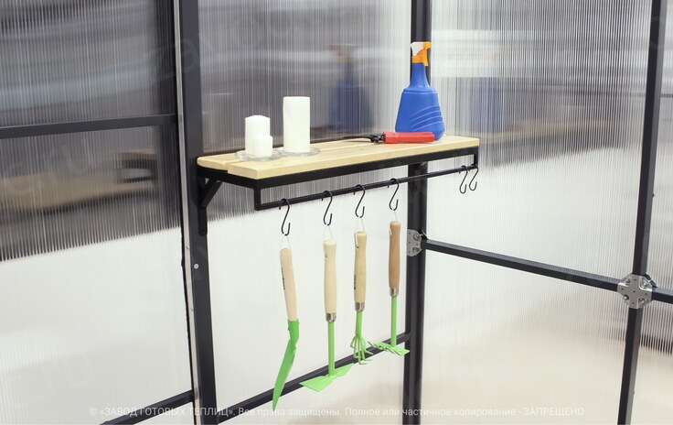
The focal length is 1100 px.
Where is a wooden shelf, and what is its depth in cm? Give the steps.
Position in the image: (332, 160)
Edge pixels: (203, 174), (477, 144)
Size in the image = √((477 − 203)² + (174 − 144)²) = 276 px
True size ≈ 74.7 cm
Depth = focal length × true size ÷ size in the image = 1100 × 74.7 ÷ 276 = 297.7 cm
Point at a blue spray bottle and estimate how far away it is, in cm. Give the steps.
Position in the image: (420, 98)
Edge pixels: (418, 41), (420, 131)
Size in the image = √((420 − 418)² + (131 − 41)²) = 90 px
True size ≈ 26.6 cm
Depth = focal length × true size ÷ size in the image = 1100 × 26.6 ÷ 90 = 325.1 cm
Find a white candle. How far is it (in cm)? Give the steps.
Position in the image: (296, 124)
Edge pixels: (296, 96), (297, 152)
Size in the image = √((297 − 296)² + (152 − 96)²) = 56 px
True size ≈ 15.1 cm
Depth = focal length × true size ÷ size in the image = 1100 × 15.1 ÷ 56 = 296.6 cm
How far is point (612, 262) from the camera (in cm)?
323.3
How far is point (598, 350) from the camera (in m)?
3.32
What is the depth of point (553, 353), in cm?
342.8
